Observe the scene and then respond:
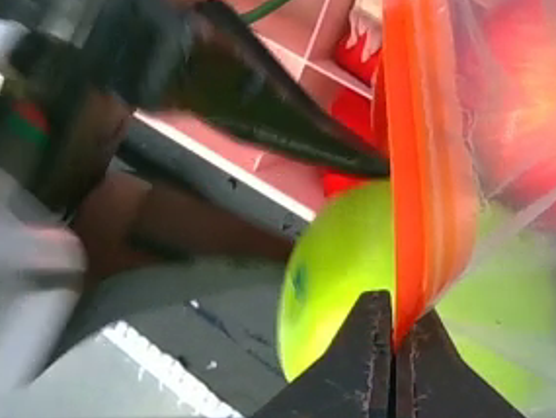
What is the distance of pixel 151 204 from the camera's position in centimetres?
23.7

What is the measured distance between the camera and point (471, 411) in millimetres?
84

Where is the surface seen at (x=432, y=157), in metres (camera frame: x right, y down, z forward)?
(0.026, -0.009, 0.126)

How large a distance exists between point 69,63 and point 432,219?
82mm

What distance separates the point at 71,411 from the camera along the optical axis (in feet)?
2.026

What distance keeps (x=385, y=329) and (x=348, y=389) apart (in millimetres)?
26

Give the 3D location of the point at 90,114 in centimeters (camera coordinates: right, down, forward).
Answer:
(-4.0, -2.1, 17.7)

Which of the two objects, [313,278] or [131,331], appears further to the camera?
[131,331]

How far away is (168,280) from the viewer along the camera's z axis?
211 millimetres

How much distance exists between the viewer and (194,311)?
1.745 feet

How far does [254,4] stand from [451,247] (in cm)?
35.3

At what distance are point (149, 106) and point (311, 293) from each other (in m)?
0.074

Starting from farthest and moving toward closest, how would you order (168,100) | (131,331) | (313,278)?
(131,331) > (313,278) > (168,100)

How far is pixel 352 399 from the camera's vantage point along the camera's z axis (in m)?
0.090

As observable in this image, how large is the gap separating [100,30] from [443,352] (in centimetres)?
9.6

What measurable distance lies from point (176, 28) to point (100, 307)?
7.3cm

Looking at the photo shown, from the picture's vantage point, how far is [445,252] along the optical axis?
12.4 cm

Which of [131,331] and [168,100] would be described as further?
[131,331]

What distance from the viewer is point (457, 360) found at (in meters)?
0.103

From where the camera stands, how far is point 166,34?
16.0 cm

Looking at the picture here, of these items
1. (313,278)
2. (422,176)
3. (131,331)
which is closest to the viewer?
(422,176)

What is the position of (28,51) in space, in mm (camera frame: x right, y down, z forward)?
(-49, -31, 163)
